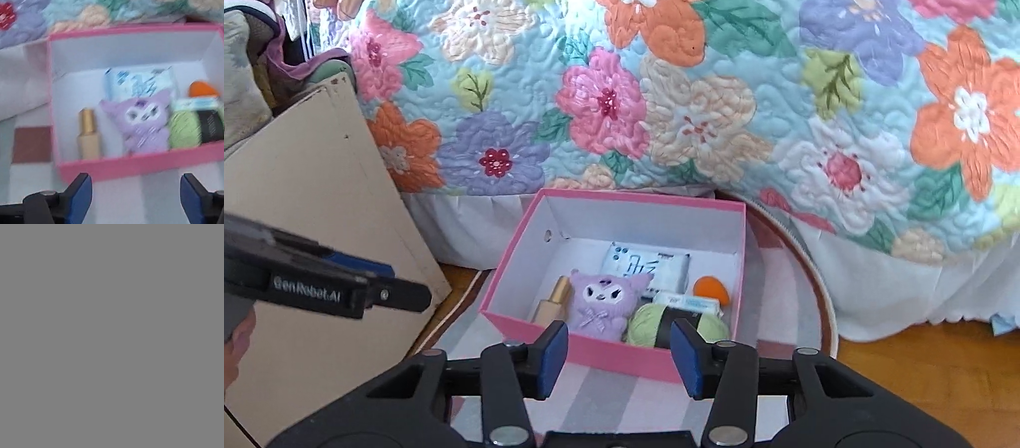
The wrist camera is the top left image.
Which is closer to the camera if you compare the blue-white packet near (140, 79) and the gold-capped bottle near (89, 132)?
gold-capped bottle
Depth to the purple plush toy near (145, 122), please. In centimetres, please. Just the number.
41.0
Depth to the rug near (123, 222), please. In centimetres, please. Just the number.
40.2
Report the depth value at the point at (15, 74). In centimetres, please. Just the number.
45.9
